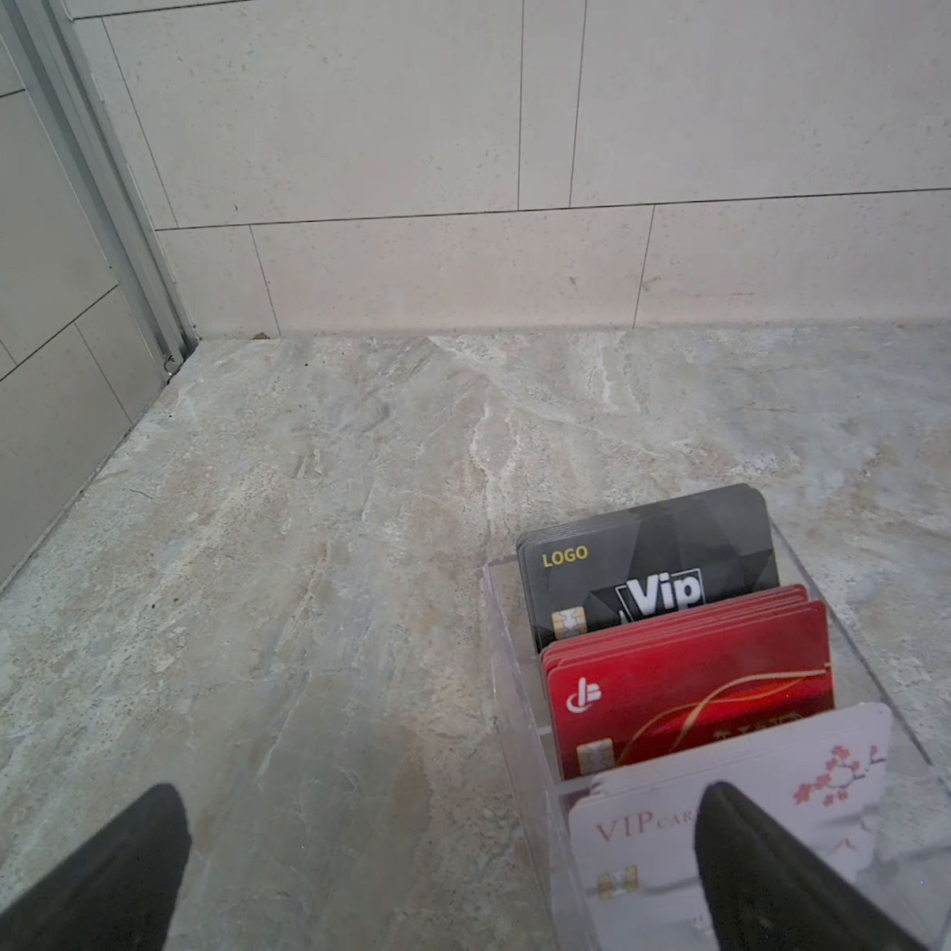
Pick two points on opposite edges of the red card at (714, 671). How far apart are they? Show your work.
Physical size ~ 8.7 cm
Opposite edges: (553, 714), (827, 642)
Size in pixels = sqrt((827 - 553)**2 + (714 - 642)**2) = 283 px
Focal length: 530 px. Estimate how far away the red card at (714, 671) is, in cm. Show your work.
Distance = focal length * physical size / size in pixels = 530 * 8.7 / 283 = 16.3 cm
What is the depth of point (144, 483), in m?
0.328
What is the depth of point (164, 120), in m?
0.384
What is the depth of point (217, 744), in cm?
21.3
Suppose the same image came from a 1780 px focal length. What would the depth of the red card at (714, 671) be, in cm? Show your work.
Distance = focal length * physical size / size in pixels = 1780 * 8.7 / 283 = 54.7 cm
